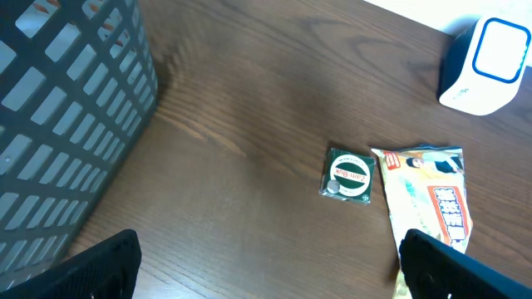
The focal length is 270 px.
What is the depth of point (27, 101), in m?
0.154
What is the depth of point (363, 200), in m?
0.353
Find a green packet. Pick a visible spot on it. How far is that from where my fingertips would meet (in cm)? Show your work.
Where the fingertips would meet: at (265, 245), depth ≈ 9.5 cm
Green packet: at (347, 169), depth ≈ 35.8 cm
Ahead = object depth − fingertip depth = 35.8 − 9.5 = 26.3 cm
Right of the fingertips ≈ 10.6 cm
Down from the fingertips ≈ -0.8 cm
Total distance = √(ahead² + right² + down²) = √(26.3² + 10.6² + (-0.8)²) = 28.4 cm
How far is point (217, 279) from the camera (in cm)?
32.8
